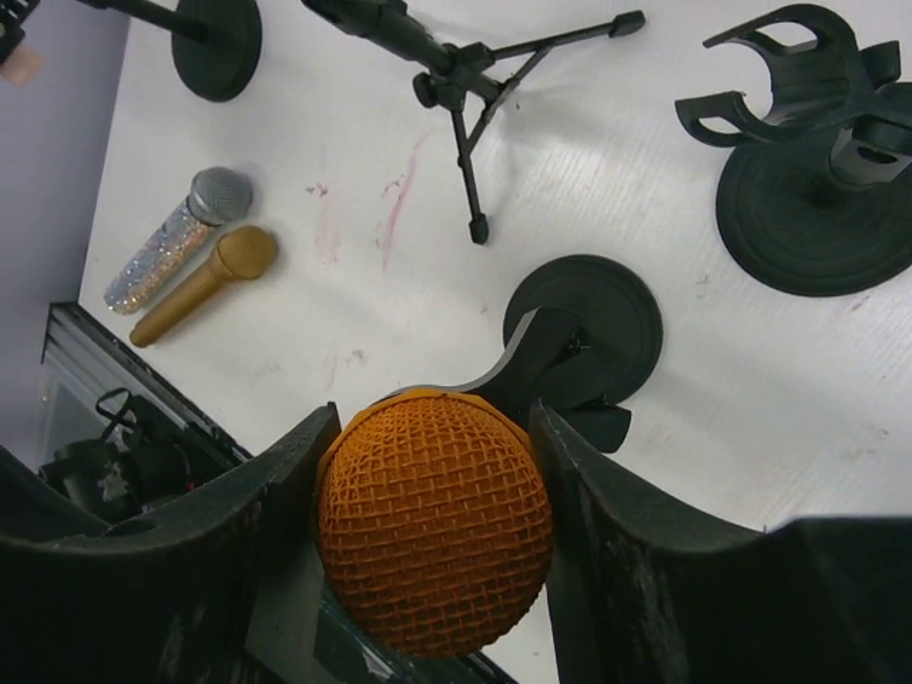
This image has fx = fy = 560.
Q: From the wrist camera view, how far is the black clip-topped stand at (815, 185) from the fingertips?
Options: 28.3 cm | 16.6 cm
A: 28.3 cm
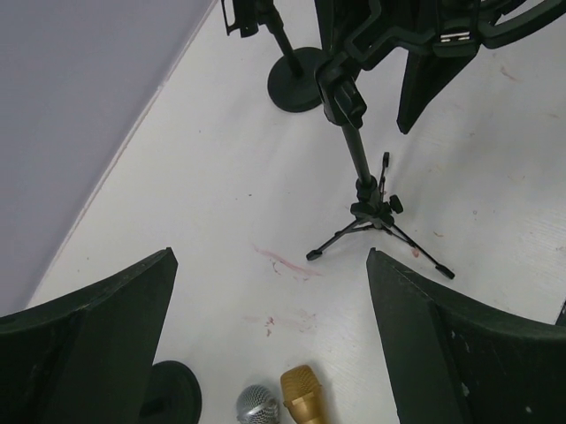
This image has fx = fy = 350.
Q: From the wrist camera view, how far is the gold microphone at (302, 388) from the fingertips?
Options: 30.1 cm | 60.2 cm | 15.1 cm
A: 30.1 cm
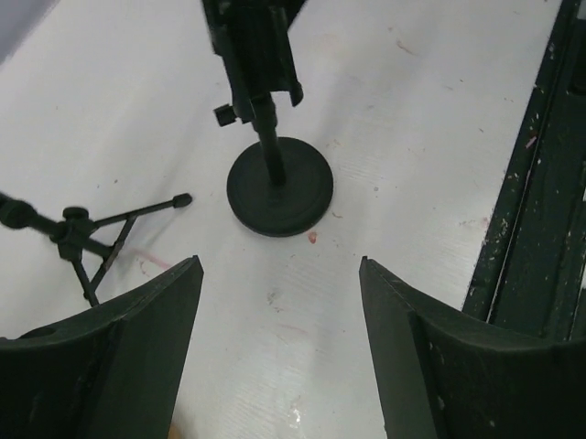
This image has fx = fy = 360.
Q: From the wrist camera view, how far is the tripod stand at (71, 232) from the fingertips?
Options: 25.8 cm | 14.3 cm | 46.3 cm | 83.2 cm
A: 25.8 cm
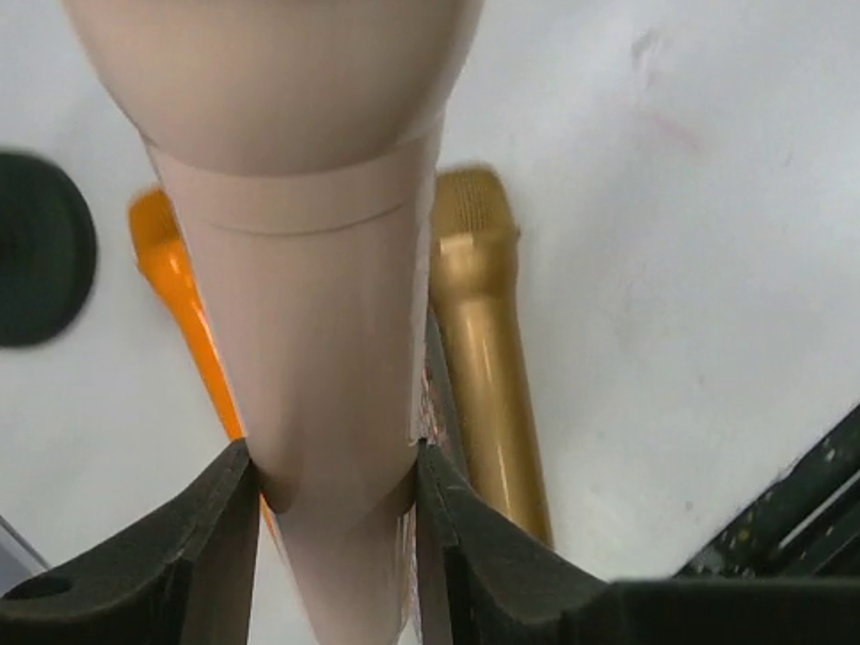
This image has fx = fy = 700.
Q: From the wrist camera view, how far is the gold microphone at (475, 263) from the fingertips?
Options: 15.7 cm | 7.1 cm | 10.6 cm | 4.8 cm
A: 15.7 cm
